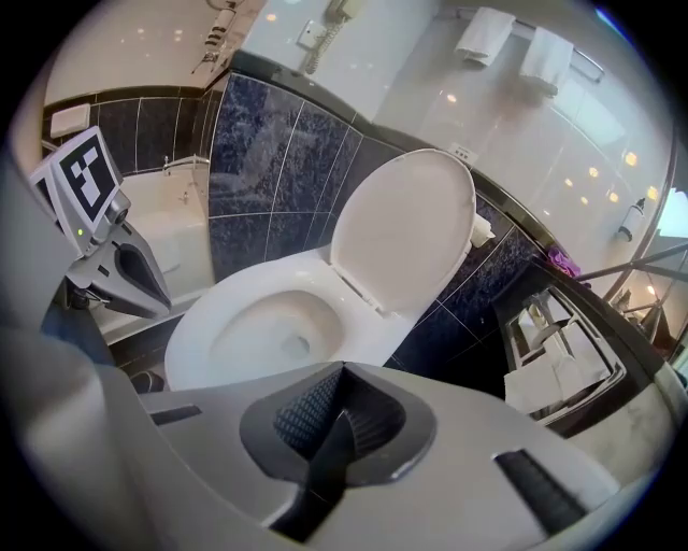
I want to know how far the spot at (x=398, y=235) is from the camera.
0.418 metres
Seen from the camera, which is farther off, the spot at (x=269, y=230) or the spot at (x=473, y=283)?
the spot at (x=269, y=230)
How far back from the lens is the spot at (x=390, y=254)?
0.435 metres
Distance of the spot at (x=417, y=186) from the lens?
0.374 metres
How much distance separates the camera from the spot at (x=309, y=324)?
0.524 metres
Depth reading at the spot at (x=387, y=132)?
0.522 metres
How much is the distance from the spot at (x=309, y=324) to the spot at (x=398, y=235)?
0.391 metres
